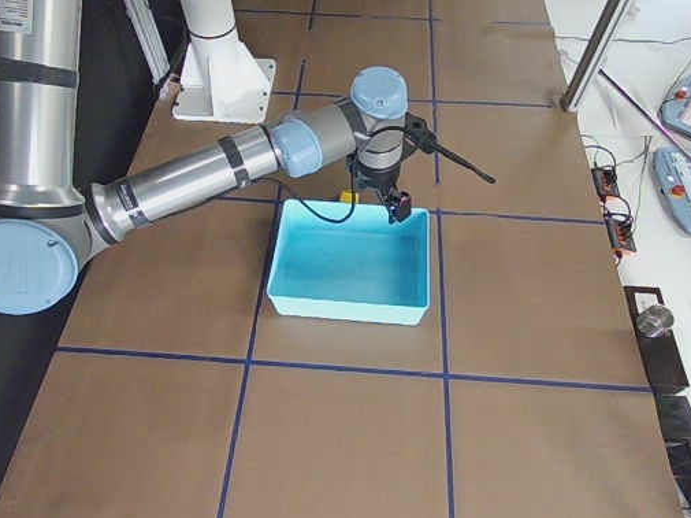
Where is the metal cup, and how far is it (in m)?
(654, 321), 1.083 m
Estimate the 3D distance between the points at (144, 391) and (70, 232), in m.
0.51
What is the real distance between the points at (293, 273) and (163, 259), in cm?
30.4
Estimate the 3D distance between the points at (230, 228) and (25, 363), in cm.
52.4
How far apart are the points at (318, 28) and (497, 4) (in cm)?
63.8
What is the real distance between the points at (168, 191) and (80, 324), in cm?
51.2
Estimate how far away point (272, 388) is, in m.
0.99
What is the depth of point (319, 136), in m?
0.67
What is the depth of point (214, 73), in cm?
134.9
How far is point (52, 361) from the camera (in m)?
1.03
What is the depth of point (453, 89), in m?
1.49
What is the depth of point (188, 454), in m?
0.93
